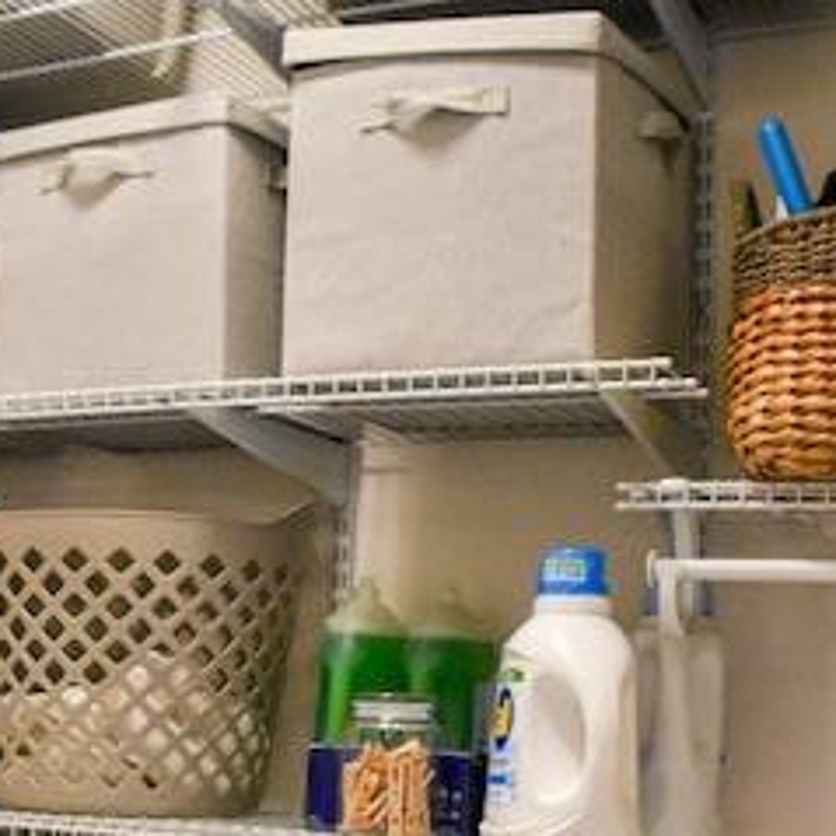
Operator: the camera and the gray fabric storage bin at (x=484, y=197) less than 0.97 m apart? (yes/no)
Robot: No.
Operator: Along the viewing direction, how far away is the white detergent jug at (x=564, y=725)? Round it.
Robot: 2.2 m.
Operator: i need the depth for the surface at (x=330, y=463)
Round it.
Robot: 2.6 m.
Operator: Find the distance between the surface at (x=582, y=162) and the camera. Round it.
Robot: 2.2 m.
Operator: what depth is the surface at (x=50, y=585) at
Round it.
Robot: 2.5 m.
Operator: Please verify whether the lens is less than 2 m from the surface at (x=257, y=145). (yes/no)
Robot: No.
